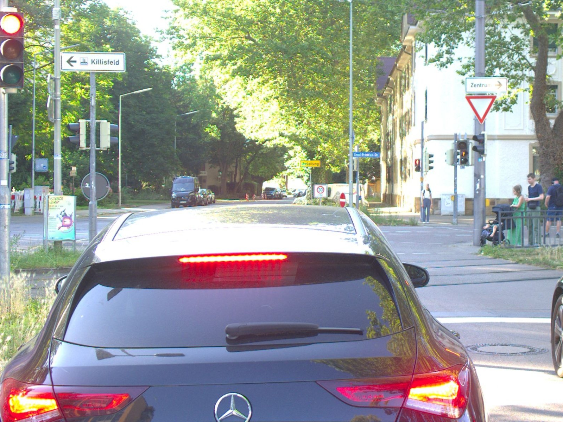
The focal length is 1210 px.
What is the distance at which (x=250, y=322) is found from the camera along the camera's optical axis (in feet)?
12.8

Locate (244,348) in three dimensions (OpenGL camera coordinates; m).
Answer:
(-0.11, -0.43, -3.77)

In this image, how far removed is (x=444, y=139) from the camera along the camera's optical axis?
58578mm

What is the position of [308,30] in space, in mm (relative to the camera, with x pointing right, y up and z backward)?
(1462, 9712, -65142)

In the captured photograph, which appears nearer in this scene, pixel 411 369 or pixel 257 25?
pixel 411 369

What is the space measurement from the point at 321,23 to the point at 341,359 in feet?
202

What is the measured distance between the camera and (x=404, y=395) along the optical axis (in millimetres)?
3697

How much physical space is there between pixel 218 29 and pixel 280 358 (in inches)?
2583

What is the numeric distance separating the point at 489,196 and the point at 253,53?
1426 centimetres

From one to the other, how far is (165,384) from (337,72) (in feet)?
193

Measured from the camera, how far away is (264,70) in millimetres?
62521

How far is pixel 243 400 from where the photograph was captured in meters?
3.53

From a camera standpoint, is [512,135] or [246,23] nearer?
[512,135]

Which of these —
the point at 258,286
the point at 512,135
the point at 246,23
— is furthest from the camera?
the point at 246,23

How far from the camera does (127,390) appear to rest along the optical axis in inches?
143

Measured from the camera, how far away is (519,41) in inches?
1838

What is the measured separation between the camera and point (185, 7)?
65706 mm

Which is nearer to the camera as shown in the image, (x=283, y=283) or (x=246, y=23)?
(x=283, y=283)

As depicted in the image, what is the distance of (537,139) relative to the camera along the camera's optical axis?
190 ft

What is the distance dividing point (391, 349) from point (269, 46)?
59.3 metres

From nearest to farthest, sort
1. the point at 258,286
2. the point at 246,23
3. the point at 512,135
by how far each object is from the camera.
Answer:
the point at 258,286
the point at 512,135
the point at 246,23

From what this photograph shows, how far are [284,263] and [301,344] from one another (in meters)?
0.46

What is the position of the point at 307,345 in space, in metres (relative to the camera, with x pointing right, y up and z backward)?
(0.08, -0.42, -3.78)
